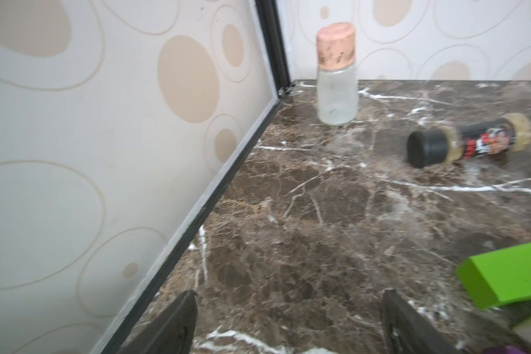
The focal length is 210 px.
In 3D, how far are the fingertips from the lime-green wooden block at pixel (522, 275) (meters)? Answer in JSON.
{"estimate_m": 0.167}
Operator question: is the black-capped spice shaker at pixel (468, 144) to the gripper's left in this view? Answer in JSON.
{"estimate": false}
What distance along the pointing axis separates the jaws from the cork stopper at pixel (336, 49) (meters)? Answer in JSON.
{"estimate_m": 0.231}
Shift the hand to face the cork stopper at pixel (336, 49): how much over and up or down (meters)? Answer in JSON. Use signs: + is right and down.
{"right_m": 0.060, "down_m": -0.110}
Find the gripper-frame vertical offset from the pointing axis to the black-capped spice shaker at pixel (468, 144). [meters] Answer in JSON. Positive means down.
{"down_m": -0.025}
